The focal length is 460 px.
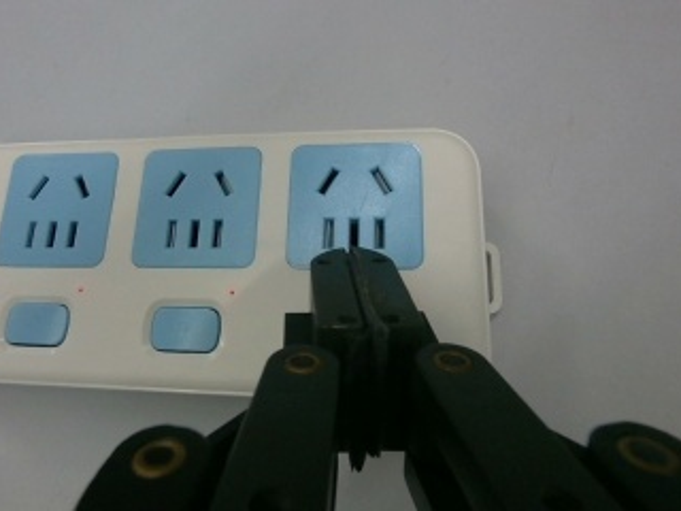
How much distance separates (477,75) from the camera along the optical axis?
0.534 ft

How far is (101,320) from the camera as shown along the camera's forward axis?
0.383 ft

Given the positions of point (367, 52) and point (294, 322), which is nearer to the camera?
point (294, 322)

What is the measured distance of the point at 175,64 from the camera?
0.570 feet

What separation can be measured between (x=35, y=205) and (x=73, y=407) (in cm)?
6.4

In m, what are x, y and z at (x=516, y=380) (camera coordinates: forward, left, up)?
(0.135, -0.050, -0.036)

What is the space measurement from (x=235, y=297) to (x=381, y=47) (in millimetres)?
109

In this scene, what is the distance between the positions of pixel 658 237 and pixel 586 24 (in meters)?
0.079

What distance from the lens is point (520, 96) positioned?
0.523 feet

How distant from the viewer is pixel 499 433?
5.8cm

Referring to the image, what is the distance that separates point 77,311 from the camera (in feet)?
0.386

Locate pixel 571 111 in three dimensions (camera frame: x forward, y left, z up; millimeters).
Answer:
(157, -76, 47)

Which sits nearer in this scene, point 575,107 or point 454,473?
point 454,473

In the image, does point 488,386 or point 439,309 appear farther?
point 439,309

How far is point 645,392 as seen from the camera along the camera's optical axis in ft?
0.434

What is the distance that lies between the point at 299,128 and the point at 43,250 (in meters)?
0.089

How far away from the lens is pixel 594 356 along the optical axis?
136mm

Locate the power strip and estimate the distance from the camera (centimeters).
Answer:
(188,256), 11.9 centimeters
